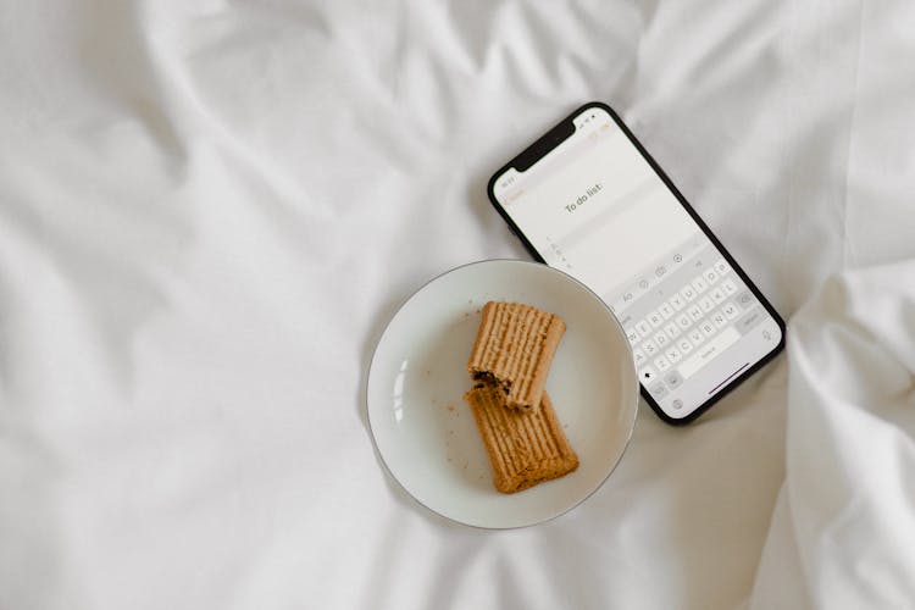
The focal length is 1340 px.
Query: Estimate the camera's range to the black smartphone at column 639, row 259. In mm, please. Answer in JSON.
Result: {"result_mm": 623}
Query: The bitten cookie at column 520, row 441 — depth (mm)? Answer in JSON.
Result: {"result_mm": 594}
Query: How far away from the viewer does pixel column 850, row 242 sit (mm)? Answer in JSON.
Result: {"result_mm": 603}
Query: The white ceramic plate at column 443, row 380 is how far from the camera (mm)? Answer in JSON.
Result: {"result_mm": 620}
